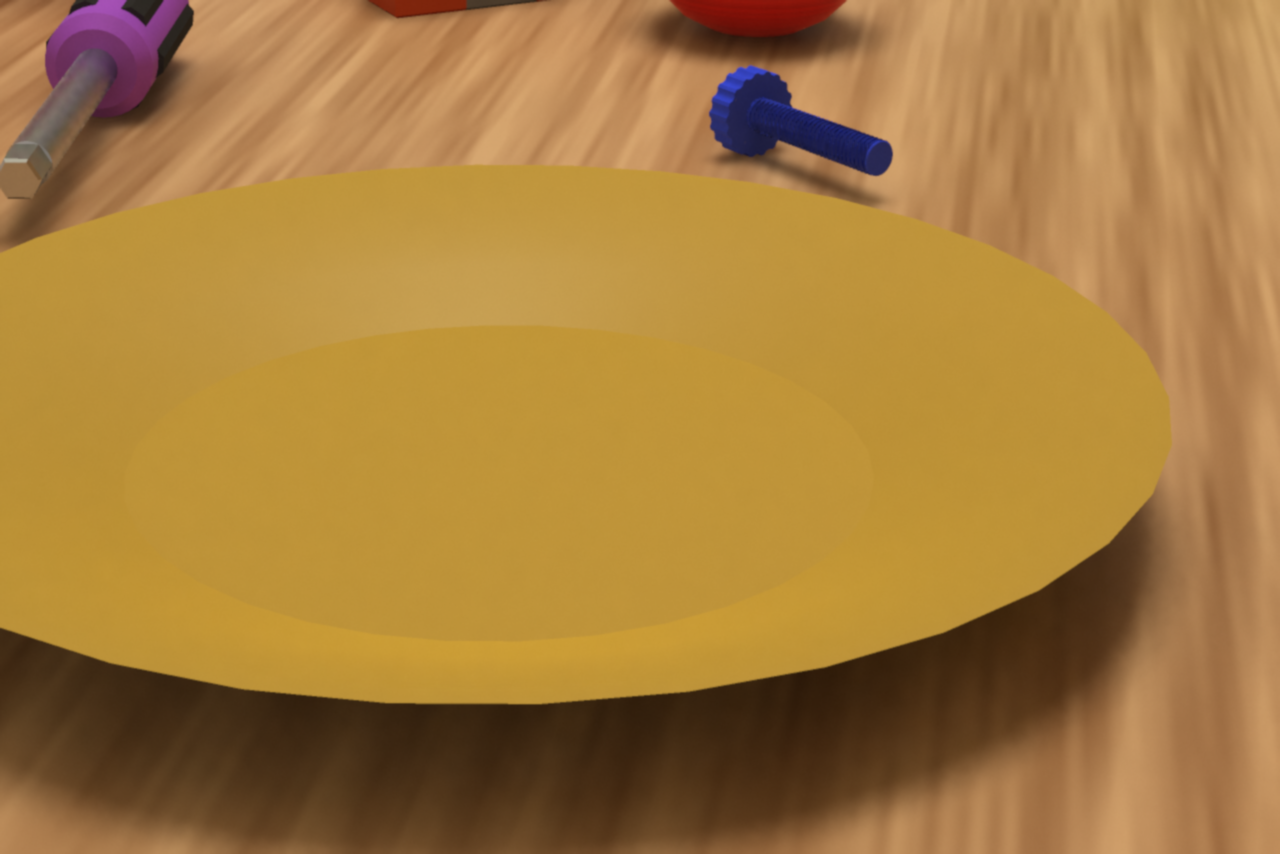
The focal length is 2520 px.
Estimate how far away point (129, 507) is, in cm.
38.3
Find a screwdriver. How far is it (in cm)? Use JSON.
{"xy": [92, 75], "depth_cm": 55.0}
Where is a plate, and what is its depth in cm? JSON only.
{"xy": [543, 433], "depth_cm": 41.0}
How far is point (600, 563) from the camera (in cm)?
36.8
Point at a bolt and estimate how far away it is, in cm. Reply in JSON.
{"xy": [771, 119], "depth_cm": 54.6}
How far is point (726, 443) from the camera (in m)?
0.407
